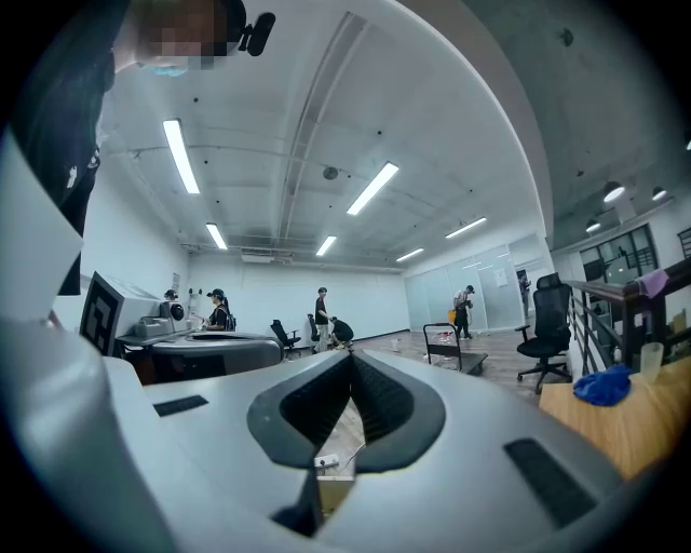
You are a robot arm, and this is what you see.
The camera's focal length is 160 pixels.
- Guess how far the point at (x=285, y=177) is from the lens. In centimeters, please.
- 252.8 cm, roughly.
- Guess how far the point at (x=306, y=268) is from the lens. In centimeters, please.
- 556.7 cm, roughly.
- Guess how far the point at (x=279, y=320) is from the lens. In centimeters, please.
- 475.9 cm, roughly.
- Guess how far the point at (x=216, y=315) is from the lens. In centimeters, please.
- 196.0 cm, roughly.
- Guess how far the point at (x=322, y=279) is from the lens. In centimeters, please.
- 566.8 cm, roughly.
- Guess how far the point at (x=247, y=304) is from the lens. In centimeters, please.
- 452.8 cm, roughly.
